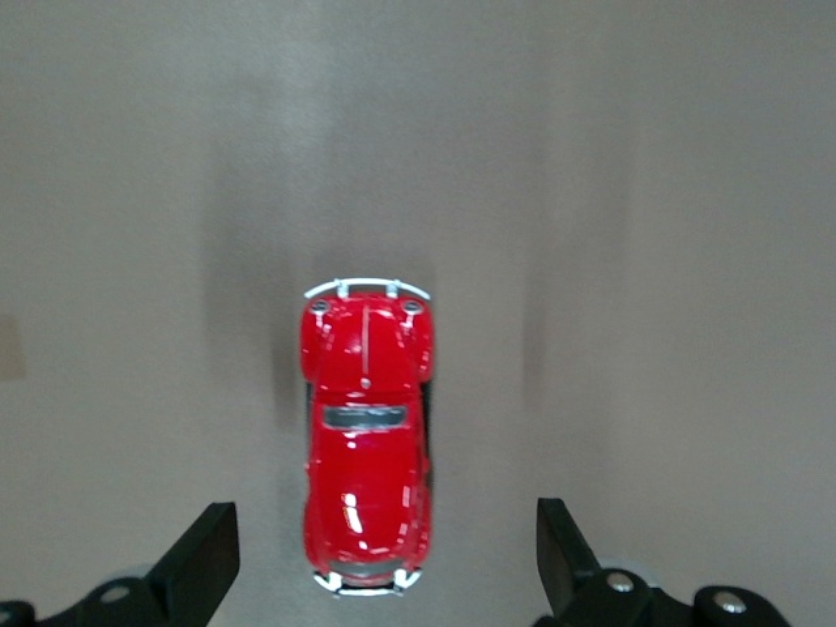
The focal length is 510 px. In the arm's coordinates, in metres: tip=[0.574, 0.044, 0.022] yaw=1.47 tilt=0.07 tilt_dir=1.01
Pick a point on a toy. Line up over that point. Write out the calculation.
Toy: pixel (367, 444)
Spot straight below the gripper: (390, 509)
Gap right in the picture ≈ -0.006 m
Gap up in the picture ≈ 0.022 m
Picture right, in the arm's axes = (cos(yaw), sin(yaw)) = (cos(1.47), sin(1.47)) = (0.101, 0.995)
Picture up, in the arm's axes = (-sin(yaw), cos(yaw)) = (-0.995, 0.101)
Move = gap right * picture right + gap up * picture up = -0.006 * (0.101, 0.995) + 0.022 * (-0.995, 0.101) = (-0.022, -0.004) m
Goal = tip + move = (0.574, 0.044) + (-0.022, -0.004) = (0.552, 0.040) m
Length of the move = sqrt((-0.022)^2 + (-0.004)^2) = 0.022 m
Already lined up (within 0.02 m)? 0.022 >= 0.02, so no
